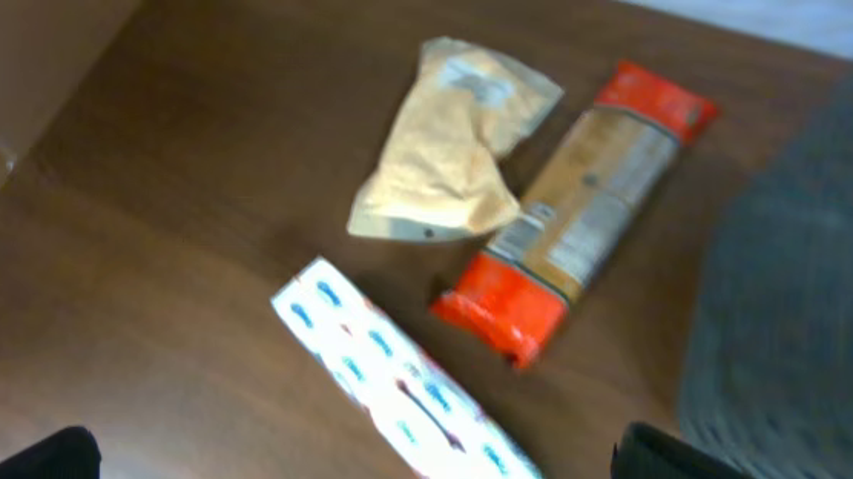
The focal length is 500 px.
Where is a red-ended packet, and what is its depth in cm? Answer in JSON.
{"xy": [528, 277], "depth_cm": 39.6}
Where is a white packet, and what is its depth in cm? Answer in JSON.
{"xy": [436, 197], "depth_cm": 43.3}
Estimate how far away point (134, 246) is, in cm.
47.4
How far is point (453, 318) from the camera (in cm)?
41.4
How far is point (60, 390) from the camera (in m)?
0.43
